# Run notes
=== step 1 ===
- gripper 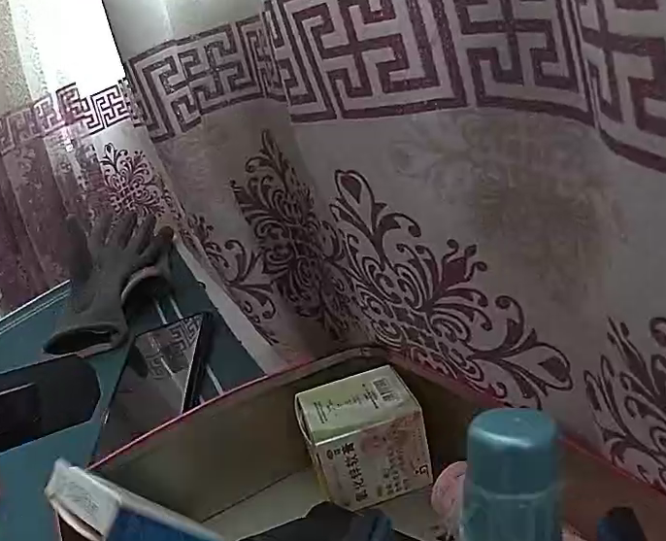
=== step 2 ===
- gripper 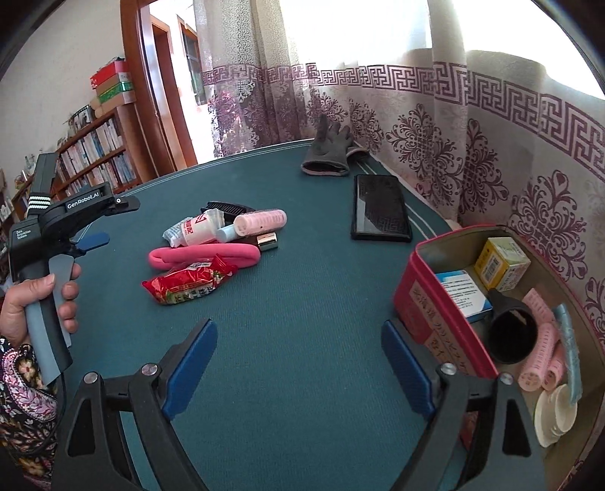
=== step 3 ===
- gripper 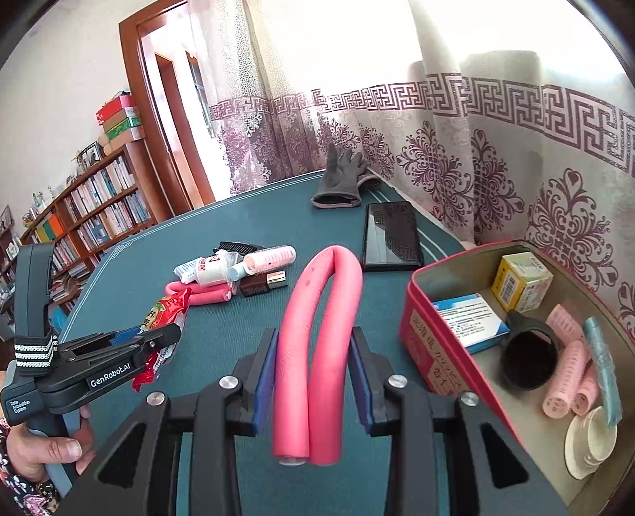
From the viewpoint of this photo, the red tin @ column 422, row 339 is 15.9 cm away.
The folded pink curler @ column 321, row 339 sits 10.5 cm from the camera.
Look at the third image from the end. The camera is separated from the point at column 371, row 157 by 20.1 cm.
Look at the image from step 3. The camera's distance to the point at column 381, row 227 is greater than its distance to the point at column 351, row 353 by 24.6 cm.
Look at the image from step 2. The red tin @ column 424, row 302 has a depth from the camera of 14.8 cm.
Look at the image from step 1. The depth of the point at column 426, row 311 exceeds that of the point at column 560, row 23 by 10.8 cm.
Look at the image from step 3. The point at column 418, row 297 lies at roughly 16.0 cm from the camera.
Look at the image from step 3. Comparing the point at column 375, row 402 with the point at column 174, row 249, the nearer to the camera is the point at column 375, row 402.
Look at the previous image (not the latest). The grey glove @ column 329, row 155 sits 40.9 cm from the camera.
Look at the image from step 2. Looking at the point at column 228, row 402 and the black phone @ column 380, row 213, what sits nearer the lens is the point at column 228, row 402.
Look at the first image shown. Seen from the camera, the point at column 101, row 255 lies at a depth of 57.7 cm.
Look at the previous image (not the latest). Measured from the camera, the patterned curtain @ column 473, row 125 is 20.1 cm away.
